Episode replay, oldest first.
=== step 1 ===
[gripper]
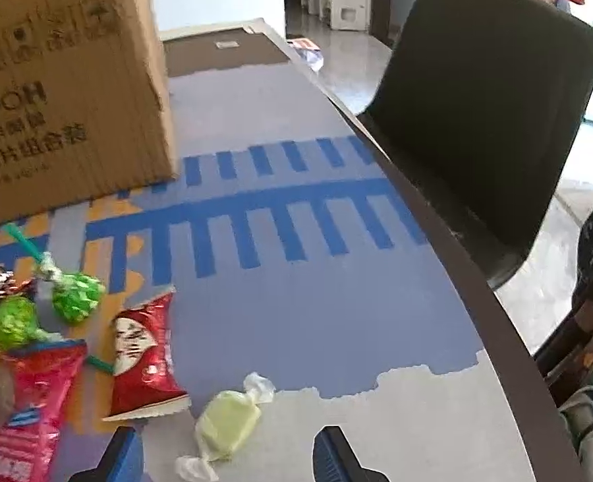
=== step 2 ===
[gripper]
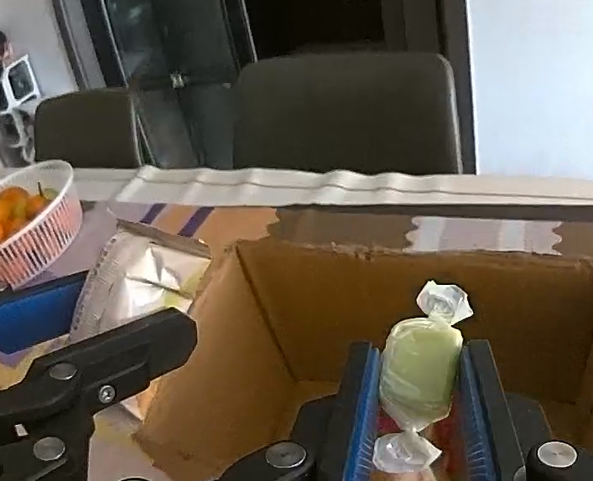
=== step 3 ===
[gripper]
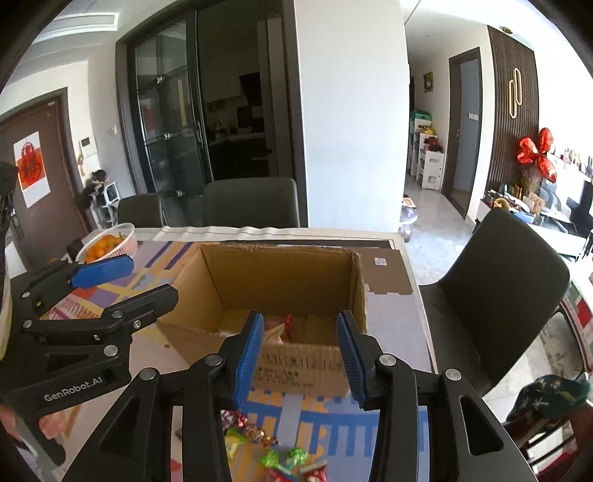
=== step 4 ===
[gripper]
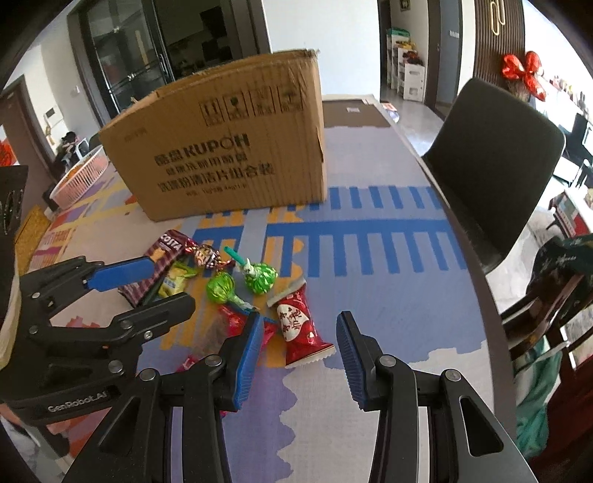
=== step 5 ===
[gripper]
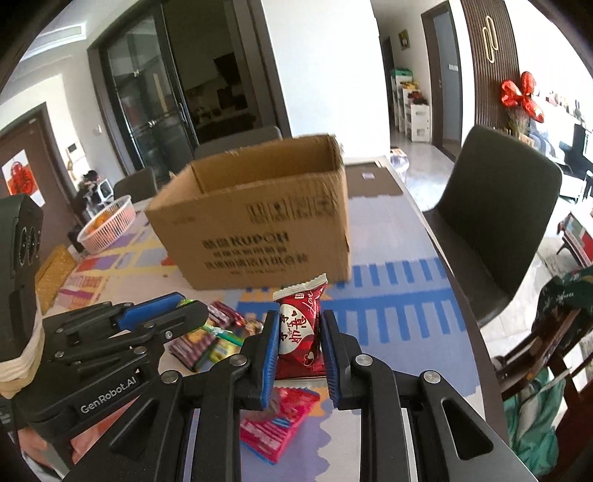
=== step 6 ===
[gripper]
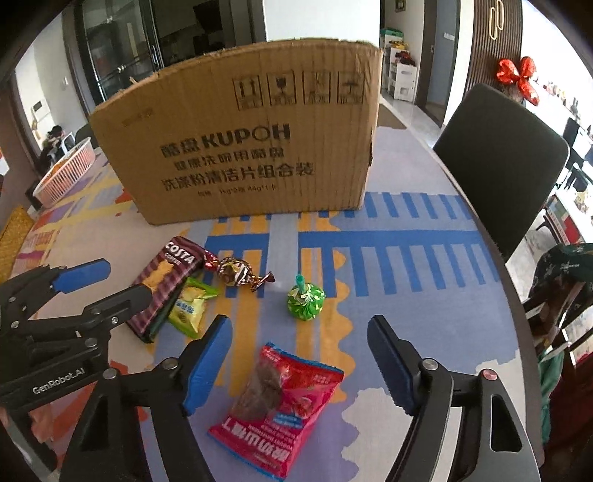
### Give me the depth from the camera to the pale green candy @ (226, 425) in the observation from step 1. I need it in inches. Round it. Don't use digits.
five inches

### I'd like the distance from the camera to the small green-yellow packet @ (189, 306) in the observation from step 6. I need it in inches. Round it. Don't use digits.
six inches

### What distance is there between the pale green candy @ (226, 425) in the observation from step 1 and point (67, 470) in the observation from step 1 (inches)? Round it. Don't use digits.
three inches

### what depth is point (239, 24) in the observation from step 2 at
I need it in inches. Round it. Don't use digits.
sixty-two inches

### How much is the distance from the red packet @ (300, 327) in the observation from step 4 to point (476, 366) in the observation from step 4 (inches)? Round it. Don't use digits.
six inches

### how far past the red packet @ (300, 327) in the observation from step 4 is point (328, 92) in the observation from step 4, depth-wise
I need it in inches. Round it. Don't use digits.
thirty-six inches

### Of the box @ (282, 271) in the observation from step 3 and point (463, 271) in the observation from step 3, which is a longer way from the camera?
point (463, 271) in the observation from step 3

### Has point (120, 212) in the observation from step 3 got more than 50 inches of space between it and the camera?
no

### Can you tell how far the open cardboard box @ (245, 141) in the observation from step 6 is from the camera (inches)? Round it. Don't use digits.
six inches

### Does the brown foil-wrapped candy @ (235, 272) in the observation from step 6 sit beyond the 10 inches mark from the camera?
no

